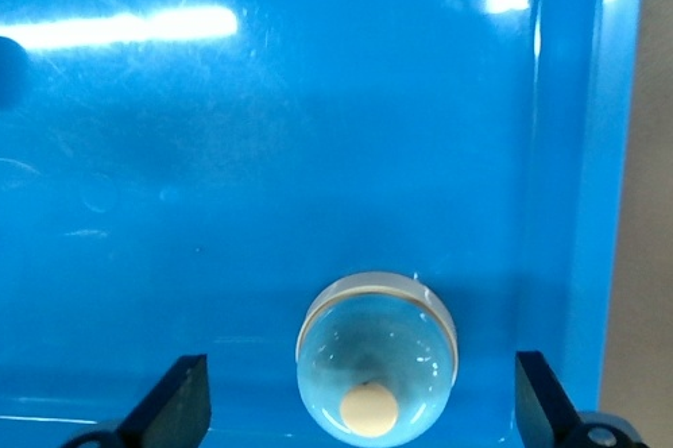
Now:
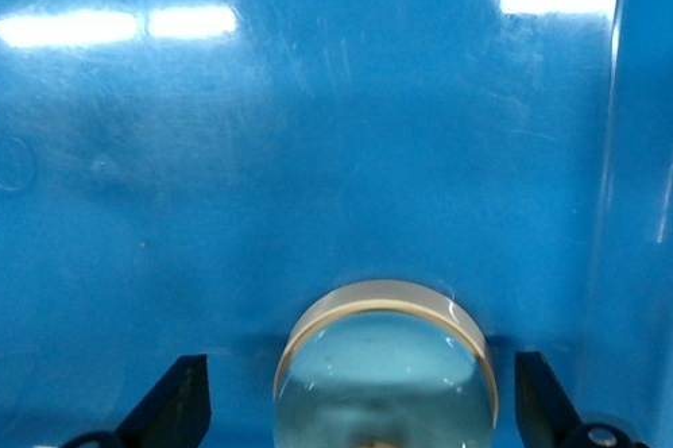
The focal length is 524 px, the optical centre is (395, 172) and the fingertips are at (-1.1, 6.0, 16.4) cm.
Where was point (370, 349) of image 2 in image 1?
[365, 321]
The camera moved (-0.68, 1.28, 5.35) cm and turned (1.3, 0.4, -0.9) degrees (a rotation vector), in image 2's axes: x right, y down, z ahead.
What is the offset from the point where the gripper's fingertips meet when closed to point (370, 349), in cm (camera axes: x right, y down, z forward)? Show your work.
Same point in image 1: (365, 321)
Lens distortion: small
Without the rotation = (365, 321) rotated by (-1.3, -0.4, 0.9) degrees = (359, 333)
Shift in y = 333 - 349 = -16 px
Pixels from centre = 333 - 172 = 161 px
Depth = (focal length * move down - pixels from centre * move ahead) / shift = (524 * 1.28 - 161 * 5.35) / (-16) = (670.72 - 861.35) / (-16) = -190.63 / (-16) = 11.9 cm
Right of the camera = (x - centre x) * depth / focal length = (370 - 395) * 11.9 / 524 = -0.6 cm
Down from the camera = (y - centre y) * depth / focal length = (349 - 172) * 11.9 / 524 = 4.0 cm
Offset = (right, down, depth) - fingertips = (-0.6, 4.0, 11.9) - (-1.1, 6.0, 16.4) = (0.5, -2.0, -4.5) cm
Between the fingers? no
